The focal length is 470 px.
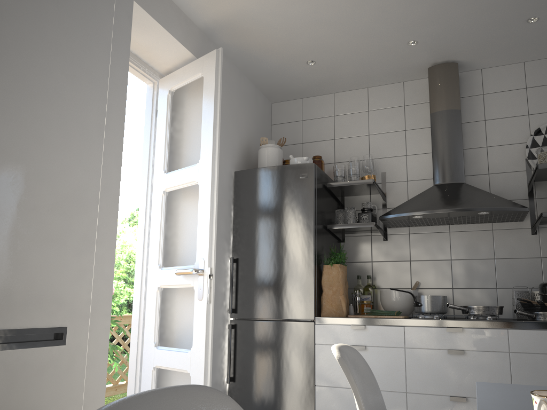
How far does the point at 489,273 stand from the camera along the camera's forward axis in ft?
10.2

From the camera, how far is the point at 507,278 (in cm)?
307

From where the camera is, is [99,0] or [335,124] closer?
[99,0]

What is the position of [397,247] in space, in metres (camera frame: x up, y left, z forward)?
(-0.17, -0.88, 3.37)

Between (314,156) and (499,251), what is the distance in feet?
4.63

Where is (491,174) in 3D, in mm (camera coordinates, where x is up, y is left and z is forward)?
(330, -1476, 3209)

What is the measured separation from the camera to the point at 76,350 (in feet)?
3.98

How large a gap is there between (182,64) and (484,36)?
6.19ft

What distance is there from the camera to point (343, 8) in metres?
2.70

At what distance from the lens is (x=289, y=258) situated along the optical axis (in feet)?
9.66

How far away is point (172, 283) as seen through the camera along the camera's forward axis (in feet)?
8.61

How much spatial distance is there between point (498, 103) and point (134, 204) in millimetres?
10149

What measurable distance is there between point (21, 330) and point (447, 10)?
2695mm

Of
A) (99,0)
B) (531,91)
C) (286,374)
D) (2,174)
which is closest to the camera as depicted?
(2,174)

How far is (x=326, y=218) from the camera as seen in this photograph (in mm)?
3201

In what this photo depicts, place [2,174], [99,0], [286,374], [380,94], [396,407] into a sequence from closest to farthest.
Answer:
[2,174] < [99,0] < [396,407] < [286,374] < [380,94]

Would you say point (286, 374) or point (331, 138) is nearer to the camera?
point (286, 374)

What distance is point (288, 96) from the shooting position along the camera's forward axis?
151 inches

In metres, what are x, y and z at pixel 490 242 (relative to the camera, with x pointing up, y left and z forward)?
(-0.12, -1.44, 3.14)

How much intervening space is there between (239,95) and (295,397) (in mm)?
2067

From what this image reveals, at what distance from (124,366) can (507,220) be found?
7934 mm

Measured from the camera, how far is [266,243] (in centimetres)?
302

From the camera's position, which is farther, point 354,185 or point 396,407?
point 354,185
